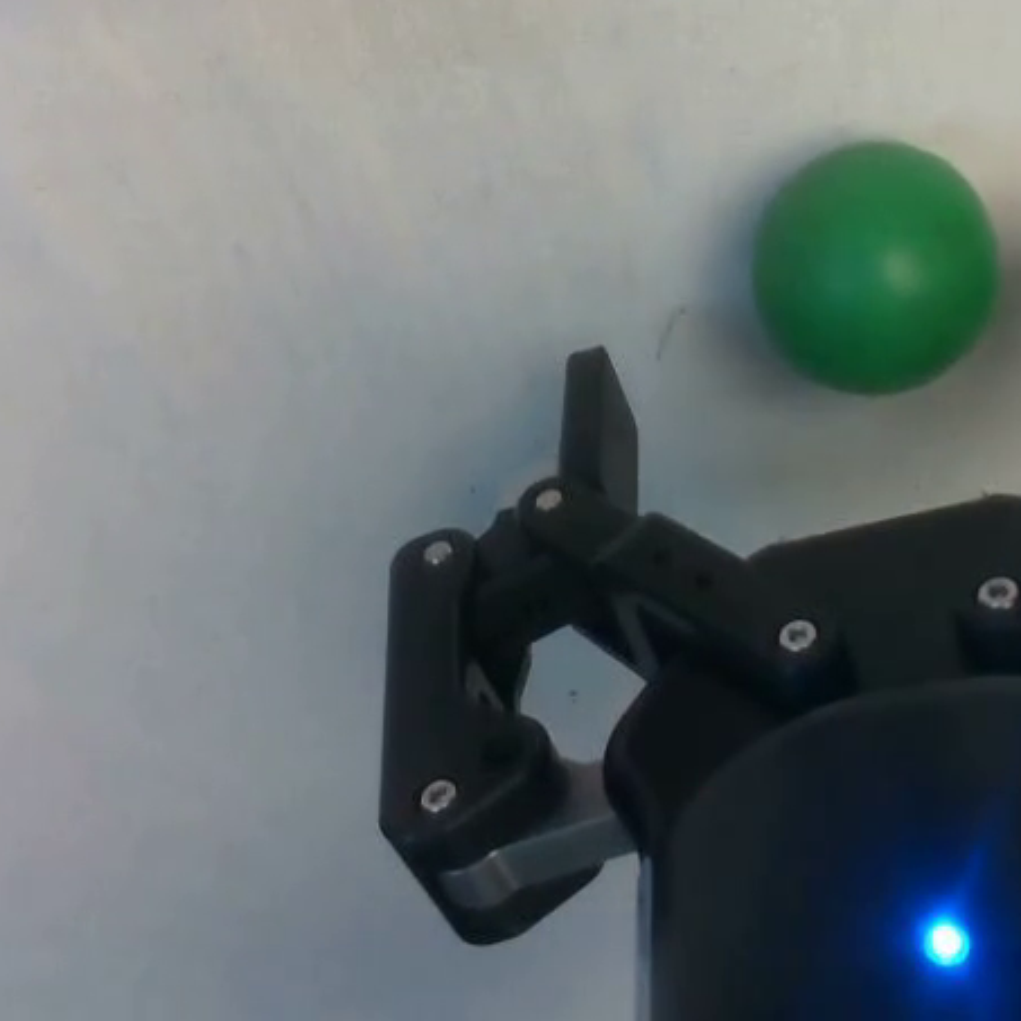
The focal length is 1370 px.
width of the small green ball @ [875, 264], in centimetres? 4.3
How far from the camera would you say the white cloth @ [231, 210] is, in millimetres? 258
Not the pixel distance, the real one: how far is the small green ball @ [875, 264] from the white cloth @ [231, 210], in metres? 0.121
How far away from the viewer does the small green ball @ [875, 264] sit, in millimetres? 228
